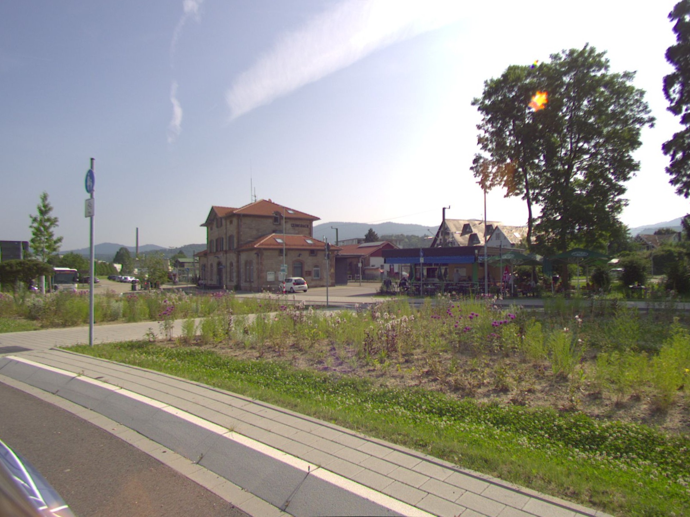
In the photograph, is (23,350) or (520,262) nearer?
(23,350)

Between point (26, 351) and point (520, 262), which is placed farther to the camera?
point (520, 262)

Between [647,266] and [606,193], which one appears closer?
[606,193]

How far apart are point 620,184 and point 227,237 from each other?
4187cm

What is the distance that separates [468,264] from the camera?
33.7m

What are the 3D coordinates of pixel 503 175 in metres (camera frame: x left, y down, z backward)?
(-13.03, -6.67, -34.68)

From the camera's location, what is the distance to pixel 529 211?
31810 mm

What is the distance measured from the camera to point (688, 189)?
3035 centimetres

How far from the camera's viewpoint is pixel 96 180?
24.9 ft

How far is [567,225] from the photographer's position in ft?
77.7

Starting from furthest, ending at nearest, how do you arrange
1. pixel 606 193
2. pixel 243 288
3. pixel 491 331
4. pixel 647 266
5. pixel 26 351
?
pixel 243 288 → pixel 647 266 → pixel 606 193 → pixel 491 331 → pixel 26 351

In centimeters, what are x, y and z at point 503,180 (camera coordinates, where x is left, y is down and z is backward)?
(-1308, -625, -3479)

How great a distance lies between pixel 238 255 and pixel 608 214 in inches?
1493

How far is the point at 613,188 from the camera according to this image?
2490 cm

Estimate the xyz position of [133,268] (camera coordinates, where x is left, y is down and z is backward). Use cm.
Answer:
(1204, 55, -2515)

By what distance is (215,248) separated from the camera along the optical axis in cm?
5659

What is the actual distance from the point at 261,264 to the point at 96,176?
123ft

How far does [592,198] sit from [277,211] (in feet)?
118

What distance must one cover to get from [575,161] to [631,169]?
149 inches

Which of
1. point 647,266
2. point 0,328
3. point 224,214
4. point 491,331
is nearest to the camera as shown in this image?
point 491,331

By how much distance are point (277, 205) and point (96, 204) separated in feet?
160

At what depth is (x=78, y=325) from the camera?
12.0 meters

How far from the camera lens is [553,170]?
26.3 meters
